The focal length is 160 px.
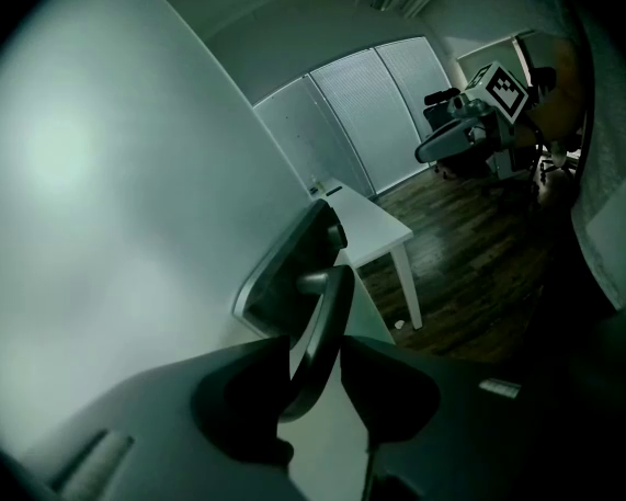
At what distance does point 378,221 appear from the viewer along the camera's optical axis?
0.66 metres

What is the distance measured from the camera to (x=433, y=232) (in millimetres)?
1347

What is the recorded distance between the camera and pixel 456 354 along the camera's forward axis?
1.973ft

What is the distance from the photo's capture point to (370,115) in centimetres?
205.8

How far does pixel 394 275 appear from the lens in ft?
4.16

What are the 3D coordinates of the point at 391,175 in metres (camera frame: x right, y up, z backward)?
(1.312, 1.260, -2.481)

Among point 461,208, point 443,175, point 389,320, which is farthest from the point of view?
point 443,175

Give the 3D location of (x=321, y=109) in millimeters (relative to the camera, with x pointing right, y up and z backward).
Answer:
(121, 2115, -2041)

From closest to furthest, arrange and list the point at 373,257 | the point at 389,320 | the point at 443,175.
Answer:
the point at 373,257
the point at 389,320
the point at 443,175

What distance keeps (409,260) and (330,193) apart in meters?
0.92

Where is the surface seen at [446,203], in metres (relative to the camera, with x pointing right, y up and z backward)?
(1.501, 0.546, -1.524)

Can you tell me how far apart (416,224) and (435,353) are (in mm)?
1320

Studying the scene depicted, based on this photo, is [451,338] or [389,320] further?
[389,320]

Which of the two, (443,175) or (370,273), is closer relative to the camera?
(370,273)

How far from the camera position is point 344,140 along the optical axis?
2263mm

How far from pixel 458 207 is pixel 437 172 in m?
1.22

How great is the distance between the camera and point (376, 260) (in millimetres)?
1534

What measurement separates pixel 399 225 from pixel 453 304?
741mm

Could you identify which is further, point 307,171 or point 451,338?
point 307,171

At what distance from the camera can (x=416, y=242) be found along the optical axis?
139.6 cm

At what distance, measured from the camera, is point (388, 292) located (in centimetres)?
117.5

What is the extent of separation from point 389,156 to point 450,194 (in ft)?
3.94

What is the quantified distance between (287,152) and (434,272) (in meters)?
2.50
